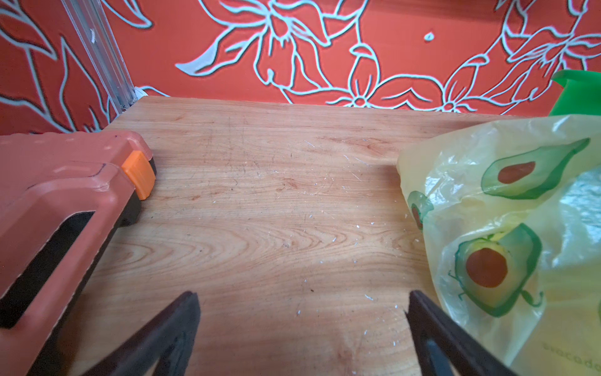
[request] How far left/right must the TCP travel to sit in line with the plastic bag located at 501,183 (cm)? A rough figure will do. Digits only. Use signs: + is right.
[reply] 15
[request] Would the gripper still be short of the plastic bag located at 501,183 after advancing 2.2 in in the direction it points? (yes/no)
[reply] yes
